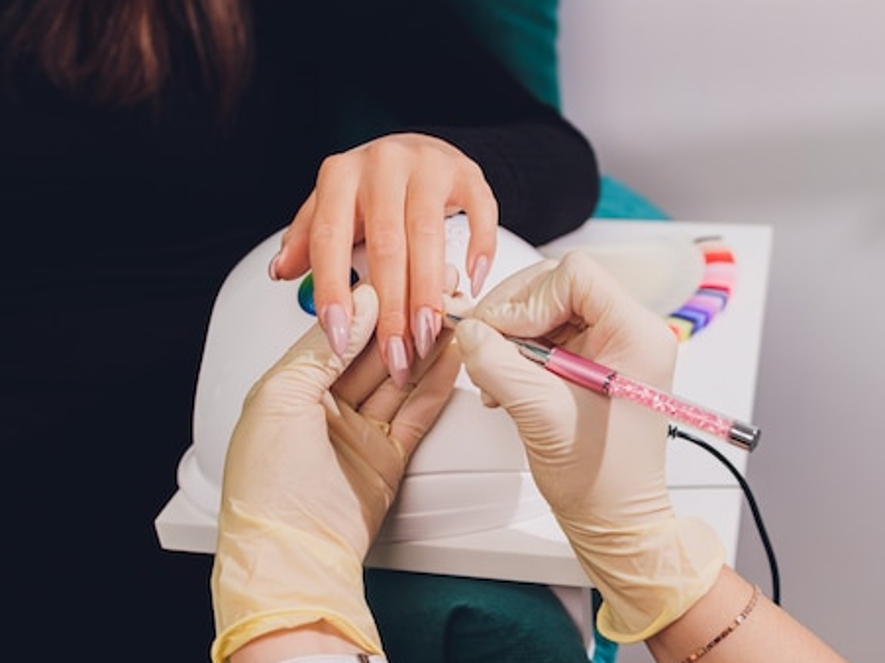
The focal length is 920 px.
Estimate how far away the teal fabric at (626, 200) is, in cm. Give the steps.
Edges: (594, 209), (669, 217)
True span ≈ 7.4 cm
Apparent span = √((669 − 594)² + (217 − 209)²) = 75 px
Distance from the camera = focal length × true span ÷ apparent span = 920 × 7.4 ÷ 75 = 90.8 cm
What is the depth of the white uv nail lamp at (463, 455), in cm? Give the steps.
Edges: (201, 365), (751, 415)
True span ≈ 32.3 cm
Apparent span = √((751 − 201)² + (415 − 365)²) = 552 px
Distance from the camera = focal length × true span ÷ apparent span = 920 × 32.3 ÷ 552 = 53.8 cm
